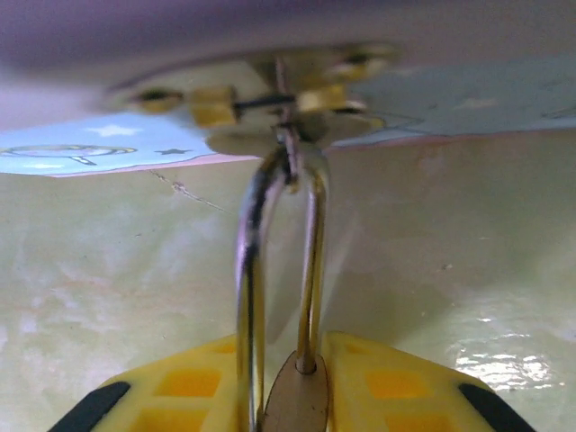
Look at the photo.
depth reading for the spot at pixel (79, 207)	4 inches
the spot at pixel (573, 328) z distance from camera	3 inches
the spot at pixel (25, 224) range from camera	4 inches
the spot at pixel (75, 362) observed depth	4 inches
